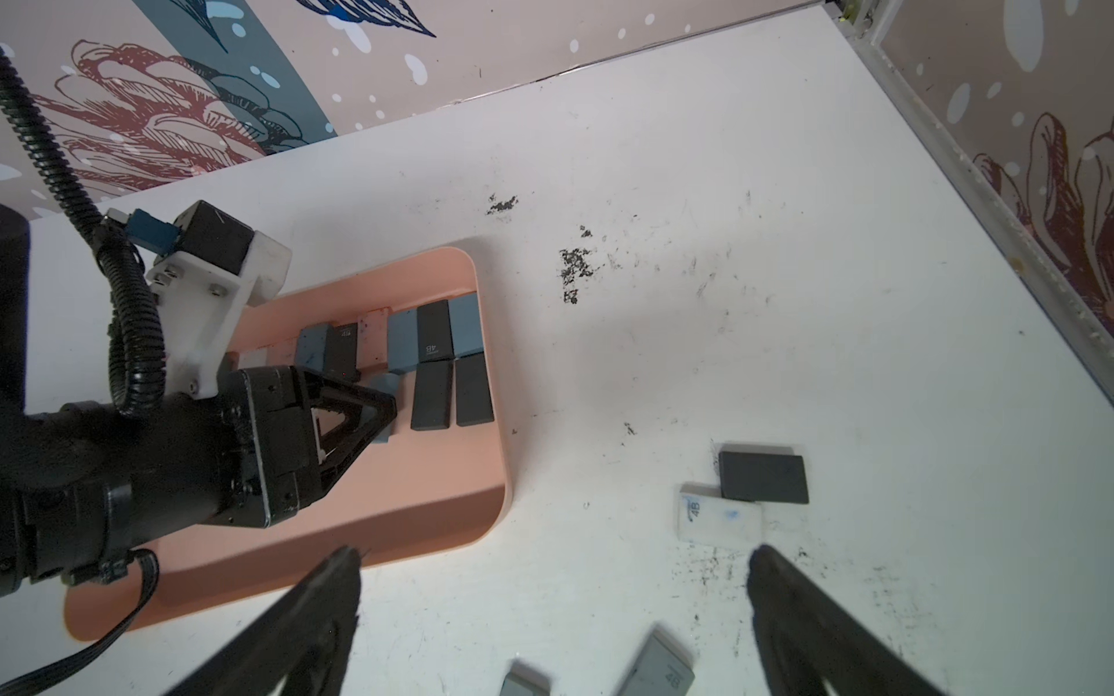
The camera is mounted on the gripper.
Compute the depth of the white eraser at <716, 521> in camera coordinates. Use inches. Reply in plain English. Along the camera's viewing axis, the white eraser at <716, 521> is 9 inches out.
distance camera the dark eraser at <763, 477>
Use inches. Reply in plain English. Relative to the camera, the dark eraser at <763, 477> sits at a depth of 9 inches.
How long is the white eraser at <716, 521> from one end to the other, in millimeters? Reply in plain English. The object referred to as the white eraser at <716, 521> is roughly 47 millimeters long.
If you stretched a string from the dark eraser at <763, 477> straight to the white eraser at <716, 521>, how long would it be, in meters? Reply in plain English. From the dark eraser at <763, 477> to the white eraser at <716, 521> it is 0.04 meters.
